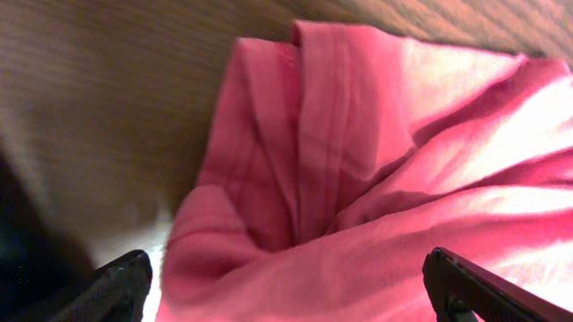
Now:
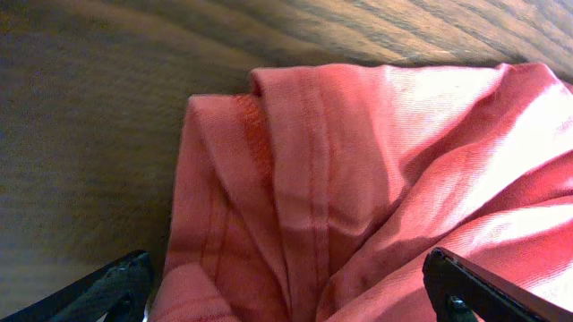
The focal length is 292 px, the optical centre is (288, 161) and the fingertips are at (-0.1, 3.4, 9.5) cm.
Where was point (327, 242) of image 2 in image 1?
[338, 183]
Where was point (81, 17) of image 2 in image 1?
out of view
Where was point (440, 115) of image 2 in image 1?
[453, 91]
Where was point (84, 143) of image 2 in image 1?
[151, 67]
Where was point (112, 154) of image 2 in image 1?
[172, 80]
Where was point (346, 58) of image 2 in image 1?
[376, 25]
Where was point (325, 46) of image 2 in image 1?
[360, 15]
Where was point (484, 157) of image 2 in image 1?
[489, 132]
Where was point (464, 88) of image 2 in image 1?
[479, 71]
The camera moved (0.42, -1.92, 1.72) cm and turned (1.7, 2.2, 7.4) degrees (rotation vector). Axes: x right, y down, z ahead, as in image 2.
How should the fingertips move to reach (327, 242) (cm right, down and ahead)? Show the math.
Same point in image 1: (338, 183)
Lens distortion: small
Without the rotation = (338, 183) rotated by (-1.7, -2.2, -7.4) degrees = (330, 186)
Disparity in y = 186 - 242 = -56 px
Pixels from centre = 186 - 161 = 25 px
Depth = (focal length * move down - pixels from centre * move ahead) / disparity = (292 * (-1.92) - 25 * 1.72) / (-56) = (-560.64 - 43) / (-56) = -603.64 / (-56) = 10.8 cm
Right of the camera = (x - centre x) * depth / focal length = (327 - 288) * 10.8 / 292 = 1.4 cm
Down from the camera = (y - centre y) * depth / focal length = (242 - 161) * 10.8 / 292 = 3.0 cm
Offset = (right, down, depth) - fingertips = (1.4, 3.0, 10.8) - (-0.1, 3.4, 9.5) = (1.5, -0.4, 1.3) cm
Between the fingers? maybe
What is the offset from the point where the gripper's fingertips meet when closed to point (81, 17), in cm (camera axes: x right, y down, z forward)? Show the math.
Same point in image 1: out of view, so can't triangulate
Estimated depth ~ 8.6 cm
Right of the camera ~ -6.2 cm
Down from the camera ~ -4.3 cm
Offset = (right, down, depth) - fingertips = (-6.2, -4.3, 8.6) - (-0.1, 3.4, 9.5) = (-6.1, -7.7, -0.9) cm
Between the fingers? no
